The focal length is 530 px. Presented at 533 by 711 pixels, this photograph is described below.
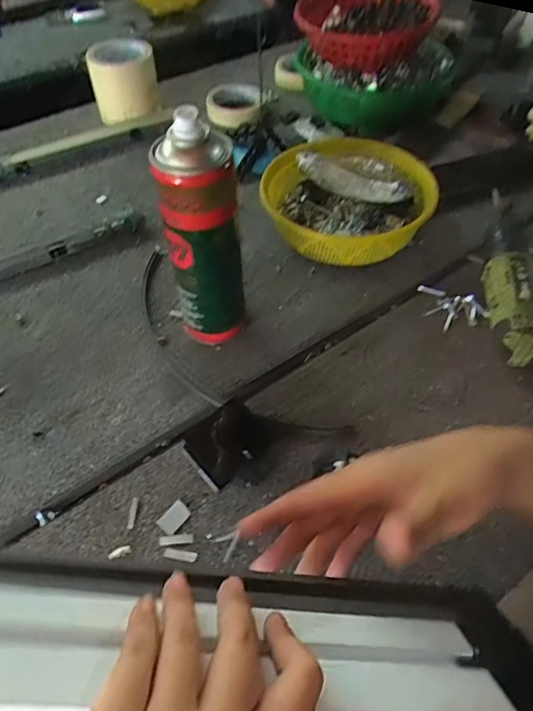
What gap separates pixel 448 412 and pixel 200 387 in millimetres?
231

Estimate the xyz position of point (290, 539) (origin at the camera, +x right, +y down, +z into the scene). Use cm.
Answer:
(1.4, 11.0, 31.6)

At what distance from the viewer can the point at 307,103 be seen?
35.33 inches

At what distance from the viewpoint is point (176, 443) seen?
1.519 ft

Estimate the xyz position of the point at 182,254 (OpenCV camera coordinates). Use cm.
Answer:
(-7.2, -8.6, 45.1)

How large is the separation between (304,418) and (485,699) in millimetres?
262

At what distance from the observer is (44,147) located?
786 millimetres

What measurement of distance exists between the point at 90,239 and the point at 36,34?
1.029 meters

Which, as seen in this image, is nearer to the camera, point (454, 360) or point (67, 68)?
point (454, 360)

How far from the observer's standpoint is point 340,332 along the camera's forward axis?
0.542 m

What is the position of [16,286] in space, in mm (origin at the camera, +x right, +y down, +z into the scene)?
(-282, -78, 591)

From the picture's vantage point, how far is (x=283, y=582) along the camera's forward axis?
29.1 cm

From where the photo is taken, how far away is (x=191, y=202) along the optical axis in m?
0.409

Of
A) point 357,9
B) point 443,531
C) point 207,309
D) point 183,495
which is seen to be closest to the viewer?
point 443,531

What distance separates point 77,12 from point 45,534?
1485 millimetres

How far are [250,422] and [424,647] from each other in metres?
0.228

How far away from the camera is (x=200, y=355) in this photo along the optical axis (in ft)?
1.731

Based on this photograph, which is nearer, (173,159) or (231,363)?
(173,159)

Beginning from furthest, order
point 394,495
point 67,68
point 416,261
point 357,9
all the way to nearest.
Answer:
point 67,68 → point 357,9 → point 416,261 → point 394,495

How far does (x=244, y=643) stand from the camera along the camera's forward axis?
218mm

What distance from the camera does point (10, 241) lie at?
642mm

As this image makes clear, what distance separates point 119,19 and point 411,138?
3.390 feet

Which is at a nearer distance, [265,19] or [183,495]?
[183,495]
